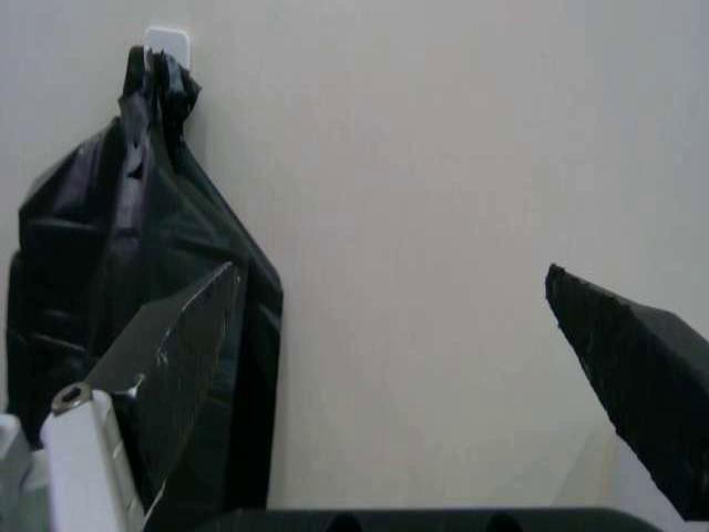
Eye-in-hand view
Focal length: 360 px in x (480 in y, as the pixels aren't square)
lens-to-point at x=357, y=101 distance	16 inches
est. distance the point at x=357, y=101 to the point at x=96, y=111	12 inches
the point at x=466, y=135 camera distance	16 inches
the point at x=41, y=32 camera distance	16 inches
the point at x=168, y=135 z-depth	15 inches
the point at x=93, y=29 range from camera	16 inches
